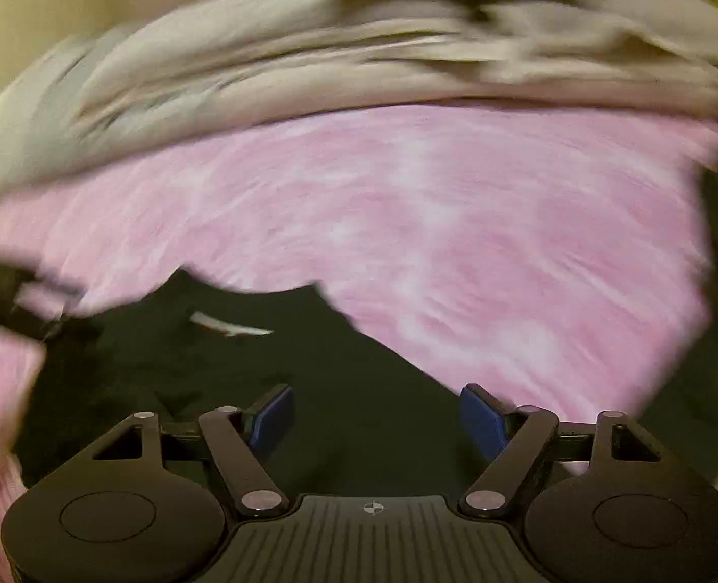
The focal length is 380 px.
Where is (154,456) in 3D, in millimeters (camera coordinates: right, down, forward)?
(-43, 34, 66)

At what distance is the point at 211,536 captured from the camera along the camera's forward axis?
1.80 inches

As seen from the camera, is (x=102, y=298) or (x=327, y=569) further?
(x=102, y=298)

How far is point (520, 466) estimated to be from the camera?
2.57 inches

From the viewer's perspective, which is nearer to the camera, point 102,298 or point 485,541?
point 485,541

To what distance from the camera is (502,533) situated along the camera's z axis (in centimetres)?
4.7

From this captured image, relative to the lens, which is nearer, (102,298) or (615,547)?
(615,547)

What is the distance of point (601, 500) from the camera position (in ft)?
0.160

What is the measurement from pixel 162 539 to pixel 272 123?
1.671 ft

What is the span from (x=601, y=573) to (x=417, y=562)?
2.7 centimetres

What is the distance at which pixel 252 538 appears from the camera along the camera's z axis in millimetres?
47

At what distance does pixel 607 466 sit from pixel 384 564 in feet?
0.161

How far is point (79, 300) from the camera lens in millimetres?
363

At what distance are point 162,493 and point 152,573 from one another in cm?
2.0

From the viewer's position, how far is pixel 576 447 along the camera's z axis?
8.0cm

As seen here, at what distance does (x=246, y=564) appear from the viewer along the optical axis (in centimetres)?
4.1

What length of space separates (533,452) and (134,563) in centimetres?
7.8

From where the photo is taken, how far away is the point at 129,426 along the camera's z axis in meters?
0.078

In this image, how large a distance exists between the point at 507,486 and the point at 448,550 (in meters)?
0.020

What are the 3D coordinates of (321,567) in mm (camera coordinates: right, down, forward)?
(-5, 38, 42)

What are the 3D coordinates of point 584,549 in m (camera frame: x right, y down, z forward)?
(0.033, 0.038, 0.039)
